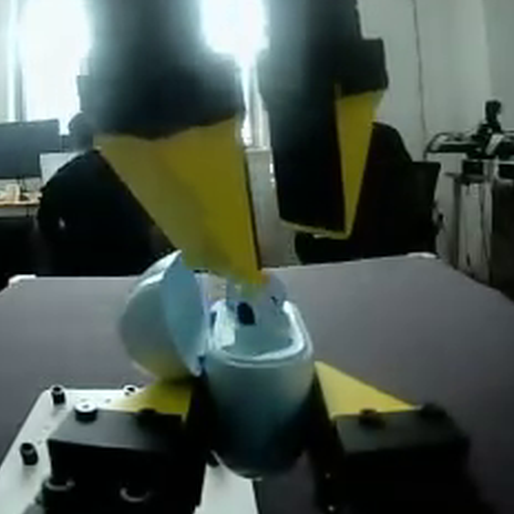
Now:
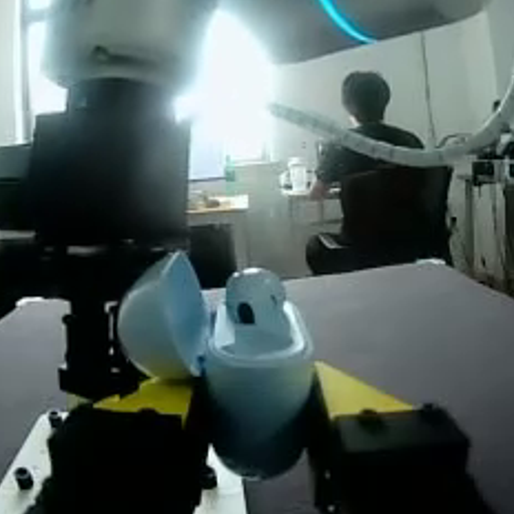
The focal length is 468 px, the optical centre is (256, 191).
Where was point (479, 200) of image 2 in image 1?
[467, 198]
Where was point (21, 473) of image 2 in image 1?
[25, 448]
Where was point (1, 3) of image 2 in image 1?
out of view
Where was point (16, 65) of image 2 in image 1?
[11, 43]
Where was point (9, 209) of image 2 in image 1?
moved
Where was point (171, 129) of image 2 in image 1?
moved
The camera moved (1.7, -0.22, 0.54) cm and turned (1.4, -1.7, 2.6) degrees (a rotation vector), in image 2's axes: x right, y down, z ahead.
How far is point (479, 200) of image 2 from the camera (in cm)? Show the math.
Same point in image 1: (467, 198)
Lens distortion: too large to triangulate
Depth ≈ 223.5 cm
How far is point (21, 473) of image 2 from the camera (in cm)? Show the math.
Same point in image 1: (25, 448)
Lens distortion: too large to triangulate
Depth ≈ 23.2 cm
